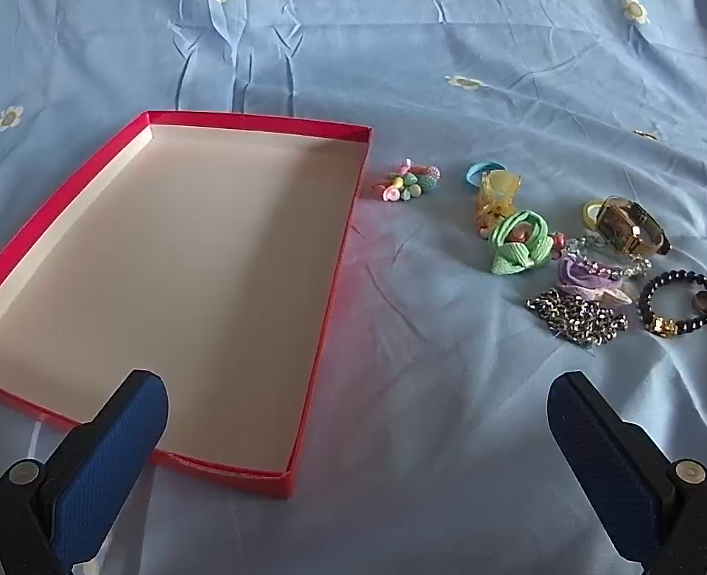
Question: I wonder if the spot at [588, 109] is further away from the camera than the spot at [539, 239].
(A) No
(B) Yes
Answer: B

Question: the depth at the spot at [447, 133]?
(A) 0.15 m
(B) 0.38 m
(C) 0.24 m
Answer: B

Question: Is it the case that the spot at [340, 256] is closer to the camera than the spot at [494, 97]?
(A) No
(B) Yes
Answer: B

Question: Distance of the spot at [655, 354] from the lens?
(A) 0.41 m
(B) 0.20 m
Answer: B

